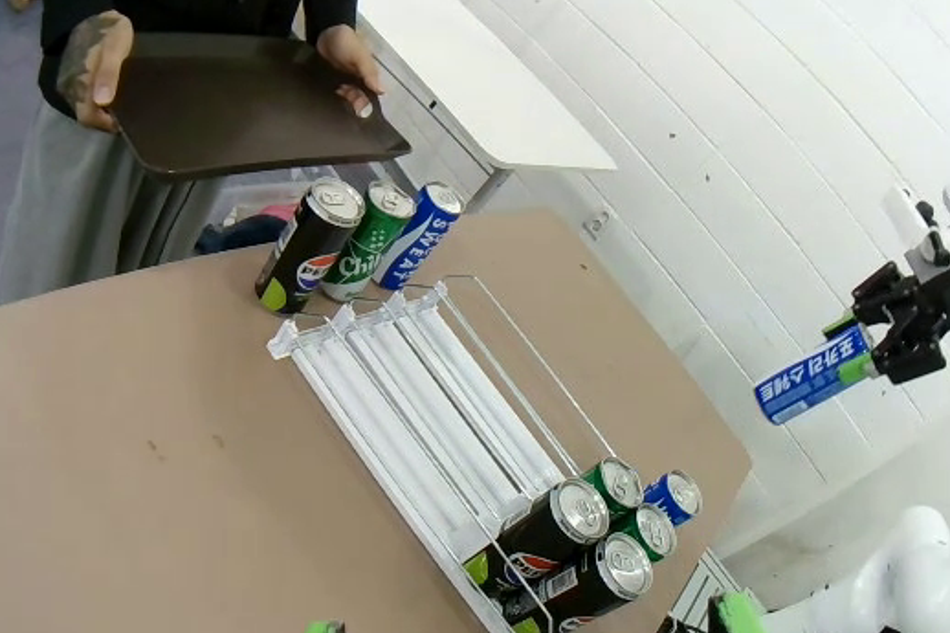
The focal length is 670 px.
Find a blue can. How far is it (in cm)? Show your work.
Pixel: (811, 373)
Edge pixels: (805, 357), (827, 398)
Size in the image = √((827 − 805)² + (398 − 357)²) = 47 px
Real size ≈ 4.5 cm
Depth = focal length × real size ÷ size in the image = 670 × 4.5 ÷ 47 = 64.1 cm
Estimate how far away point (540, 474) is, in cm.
73.1
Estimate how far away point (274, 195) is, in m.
1.827
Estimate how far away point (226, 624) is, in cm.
42.6
